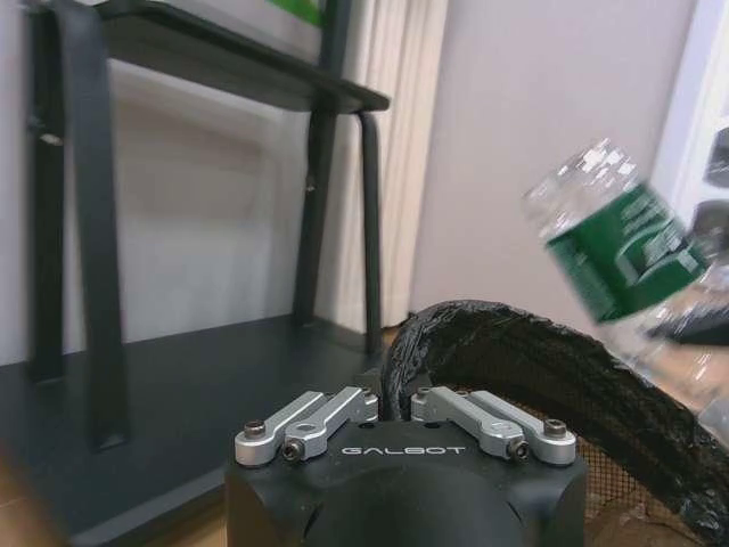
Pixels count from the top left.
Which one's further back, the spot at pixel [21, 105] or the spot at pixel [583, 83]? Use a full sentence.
Comparing the spot at pixel [21, 105] with the spot at pixel [583, 83], the object at greater depth is the spot at pixel [583, 83].
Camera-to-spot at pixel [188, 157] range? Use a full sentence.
The spot at pixel [188, 157] appears at a camera distance of 34.4 in.
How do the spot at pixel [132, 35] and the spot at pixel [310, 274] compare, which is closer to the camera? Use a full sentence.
Looking at the spot at pixel [132, 35] and the spot at pixel [310, 274], what sits nearer the lens is the spot at pixel [132, 35].
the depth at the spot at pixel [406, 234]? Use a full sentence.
In this image, the depth of the spot at pixel [406, 234] is roughly 51.4 in.
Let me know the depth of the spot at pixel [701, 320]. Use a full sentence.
From the lens, the spot at pixel [701, 320] is about 11.0 in away.
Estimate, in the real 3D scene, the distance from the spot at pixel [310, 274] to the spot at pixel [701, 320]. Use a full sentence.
The distance of the spot at pixel [310, 274] from the spot at pixel [701, 320] is about 32.5 in.
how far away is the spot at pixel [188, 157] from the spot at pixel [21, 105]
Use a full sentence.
A straight line from the spot at pixel [21, 105] to the spot at pixel [188, 157] would be 10.9 in long.
